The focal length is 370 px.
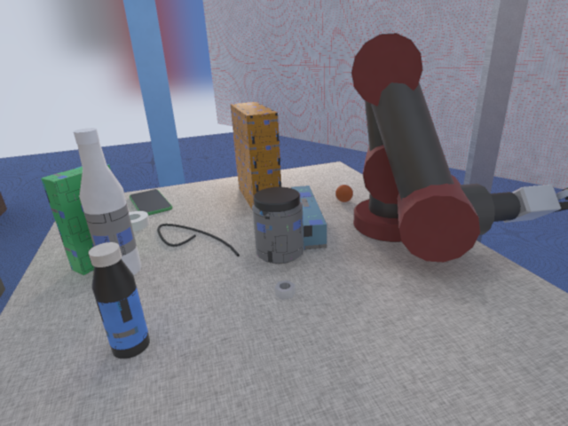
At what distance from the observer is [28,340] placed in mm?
468

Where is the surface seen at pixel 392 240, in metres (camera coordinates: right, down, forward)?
(0.191, 0.049, 0.648)

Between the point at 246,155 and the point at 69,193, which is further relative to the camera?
the point at 246,155

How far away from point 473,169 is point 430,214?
4.950 ft

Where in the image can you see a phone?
(150, 201)

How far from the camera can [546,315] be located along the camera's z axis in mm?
465

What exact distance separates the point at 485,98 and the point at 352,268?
1.475 m

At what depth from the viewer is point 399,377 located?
390mm

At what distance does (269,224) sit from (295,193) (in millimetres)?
68

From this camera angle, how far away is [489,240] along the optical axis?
2150mm

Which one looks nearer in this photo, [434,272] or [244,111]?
[434,272]

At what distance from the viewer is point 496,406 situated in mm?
354

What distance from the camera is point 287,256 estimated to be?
0.594 metres

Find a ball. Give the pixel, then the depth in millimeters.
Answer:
[343, 193], 803 millimeters

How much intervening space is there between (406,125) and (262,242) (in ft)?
0.929

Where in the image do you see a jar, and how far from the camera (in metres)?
[278,224], 0.569 metres

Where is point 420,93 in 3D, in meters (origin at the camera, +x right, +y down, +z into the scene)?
(0.206, -0.181, 0.558)

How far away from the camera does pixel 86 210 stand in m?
0.538

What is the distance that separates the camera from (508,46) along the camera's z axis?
5.251ft

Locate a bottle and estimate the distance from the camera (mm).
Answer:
(105, 200), 532 mm

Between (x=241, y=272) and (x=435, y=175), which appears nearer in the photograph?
(x=435, y=175)
